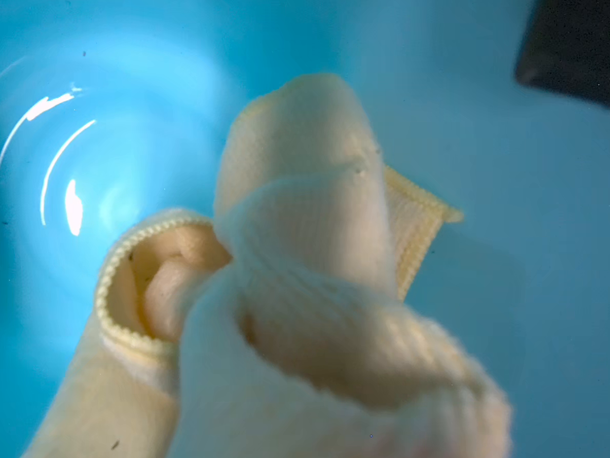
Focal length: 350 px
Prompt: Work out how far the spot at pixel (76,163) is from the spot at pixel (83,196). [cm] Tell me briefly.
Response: That's roughly 1.4 centimeters.

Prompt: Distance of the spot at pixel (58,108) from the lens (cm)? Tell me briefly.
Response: It's 12.6 centimeters away.

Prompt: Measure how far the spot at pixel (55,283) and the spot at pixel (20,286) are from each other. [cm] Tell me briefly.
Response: About 1.5 centimeters.

